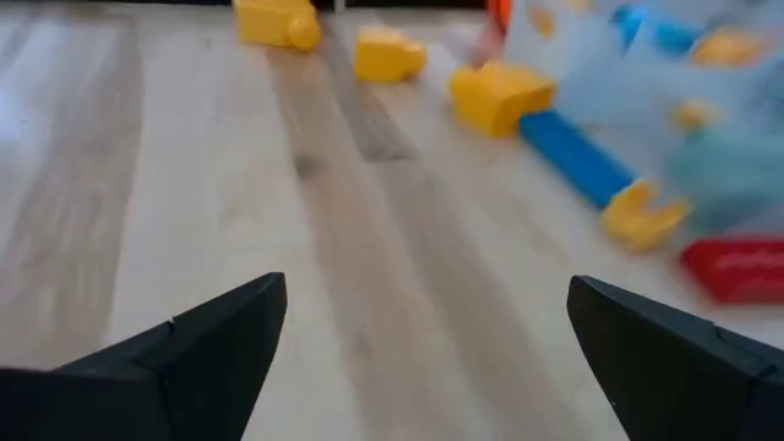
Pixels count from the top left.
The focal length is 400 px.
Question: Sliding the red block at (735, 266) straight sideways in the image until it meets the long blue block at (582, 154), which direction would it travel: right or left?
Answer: left

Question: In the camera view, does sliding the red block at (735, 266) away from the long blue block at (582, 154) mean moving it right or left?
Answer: right

